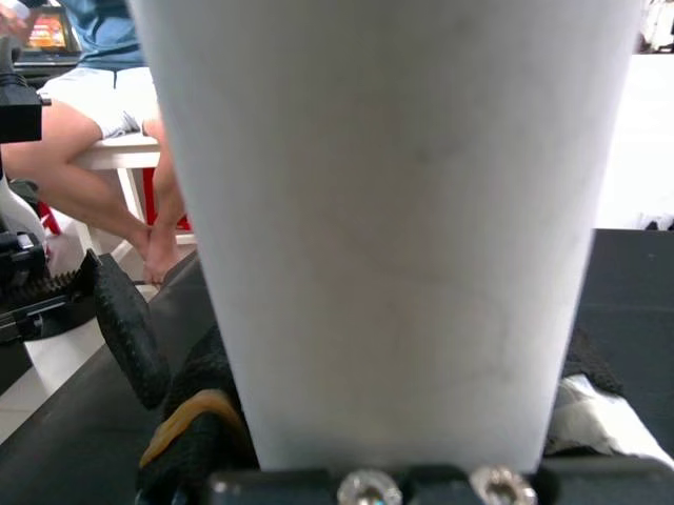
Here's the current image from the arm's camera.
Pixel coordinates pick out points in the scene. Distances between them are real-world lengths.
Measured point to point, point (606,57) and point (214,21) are 4.0 cm apart.
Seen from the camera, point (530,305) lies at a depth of 5.4 cm.
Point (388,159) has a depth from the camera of 4.4 cm.
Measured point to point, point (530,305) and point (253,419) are 4.0 cm apart.
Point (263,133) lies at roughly 4.5 cm from the camera.
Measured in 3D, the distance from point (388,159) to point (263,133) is 1.3 cm.
